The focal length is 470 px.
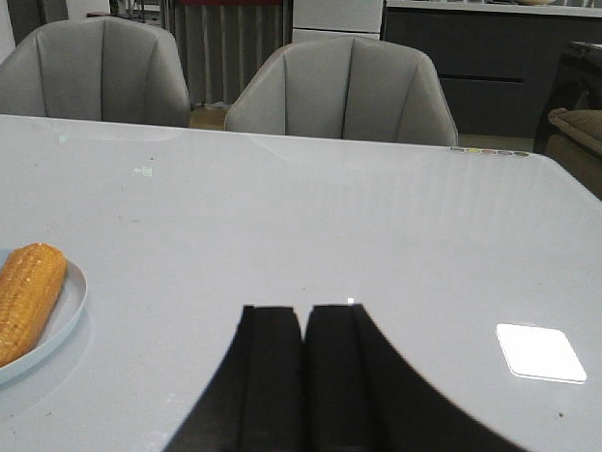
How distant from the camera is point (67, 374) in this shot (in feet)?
1.138

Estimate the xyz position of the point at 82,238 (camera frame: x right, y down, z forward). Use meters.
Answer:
(-0.238, 0.014, 0.519)

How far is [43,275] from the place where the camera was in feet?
1.295

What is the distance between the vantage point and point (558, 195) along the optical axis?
700 mm

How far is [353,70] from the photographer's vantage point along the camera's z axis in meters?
1.034

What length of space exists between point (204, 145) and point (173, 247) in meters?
0.354

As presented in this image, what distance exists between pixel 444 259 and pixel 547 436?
0.727ft

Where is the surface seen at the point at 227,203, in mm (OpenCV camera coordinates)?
(-95, -29, 615)

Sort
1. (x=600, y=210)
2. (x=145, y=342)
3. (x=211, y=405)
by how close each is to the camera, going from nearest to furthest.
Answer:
(x=211, y=405), (x=145, y=342), (x=600, y=210)

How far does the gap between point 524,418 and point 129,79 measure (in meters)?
1.118

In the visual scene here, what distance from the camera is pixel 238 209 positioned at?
0.602 m

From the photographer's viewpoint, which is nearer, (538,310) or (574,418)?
(574,418)

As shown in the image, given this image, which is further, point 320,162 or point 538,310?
point 320,162

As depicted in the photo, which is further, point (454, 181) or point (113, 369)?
point (454, 181)

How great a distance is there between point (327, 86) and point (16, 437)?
89.2 cm

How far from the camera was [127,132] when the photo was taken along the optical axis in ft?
2.858

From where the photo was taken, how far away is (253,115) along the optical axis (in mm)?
1001

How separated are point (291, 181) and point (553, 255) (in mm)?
349

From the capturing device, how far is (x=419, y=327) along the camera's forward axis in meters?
0.413

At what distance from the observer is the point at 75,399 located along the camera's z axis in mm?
327

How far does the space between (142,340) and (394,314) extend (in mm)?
215

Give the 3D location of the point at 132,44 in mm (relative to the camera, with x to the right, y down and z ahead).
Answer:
(-409, -442, 1149)

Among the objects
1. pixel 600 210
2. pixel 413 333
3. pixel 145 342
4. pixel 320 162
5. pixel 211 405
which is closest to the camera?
pixel 211 405
